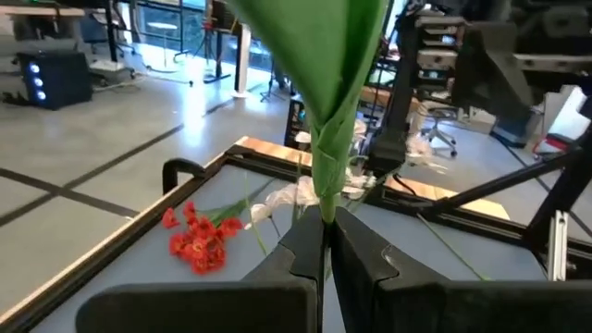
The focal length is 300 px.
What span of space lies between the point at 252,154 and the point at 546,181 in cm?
381.5

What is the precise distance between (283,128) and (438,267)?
3014 mm

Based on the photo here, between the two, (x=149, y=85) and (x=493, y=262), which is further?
(x=149, y=85)

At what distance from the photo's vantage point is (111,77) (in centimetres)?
374.0

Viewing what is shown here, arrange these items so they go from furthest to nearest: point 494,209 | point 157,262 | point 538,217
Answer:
point 494,209
point 538,217
point 157,262

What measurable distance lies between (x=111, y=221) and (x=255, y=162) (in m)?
1.363

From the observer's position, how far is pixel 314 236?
0.080 metres

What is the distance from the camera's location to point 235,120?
338.1cm

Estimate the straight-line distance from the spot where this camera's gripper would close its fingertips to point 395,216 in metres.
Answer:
0.619

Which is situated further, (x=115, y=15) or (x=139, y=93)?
(x=115, y=15)

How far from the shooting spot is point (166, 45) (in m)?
4.832

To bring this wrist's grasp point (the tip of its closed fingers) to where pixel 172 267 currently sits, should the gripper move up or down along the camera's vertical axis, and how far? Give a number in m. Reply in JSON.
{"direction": "down", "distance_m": 0.132}

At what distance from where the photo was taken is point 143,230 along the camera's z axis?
19.92 inches

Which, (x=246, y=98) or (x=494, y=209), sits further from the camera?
(x=246, y=98)

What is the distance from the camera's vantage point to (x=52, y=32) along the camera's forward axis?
2.981 meters

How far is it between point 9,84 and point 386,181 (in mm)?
3709

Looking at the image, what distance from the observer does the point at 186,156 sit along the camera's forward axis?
8.158ft

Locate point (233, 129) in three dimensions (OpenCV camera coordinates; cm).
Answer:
(-69.1, -42.9, 316.4)

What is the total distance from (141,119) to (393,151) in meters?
2.974

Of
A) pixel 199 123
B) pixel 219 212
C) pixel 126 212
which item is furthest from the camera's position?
pixel 199 123

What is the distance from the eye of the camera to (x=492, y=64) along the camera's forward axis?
0.646 feet

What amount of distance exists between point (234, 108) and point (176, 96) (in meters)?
0.761

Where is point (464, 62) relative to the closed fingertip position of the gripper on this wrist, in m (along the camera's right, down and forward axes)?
(0.112, -0.098, 0.110)

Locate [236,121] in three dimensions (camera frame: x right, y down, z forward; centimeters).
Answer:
(-70.2, -53.8, 335.8)

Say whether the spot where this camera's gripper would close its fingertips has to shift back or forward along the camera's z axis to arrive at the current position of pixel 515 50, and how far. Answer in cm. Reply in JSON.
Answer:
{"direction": "forward", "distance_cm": 10.8}

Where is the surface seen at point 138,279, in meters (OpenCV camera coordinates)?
(-0.232, 0.159, 0.428)

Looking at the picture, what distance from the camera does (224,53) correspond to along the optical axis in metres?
4.684
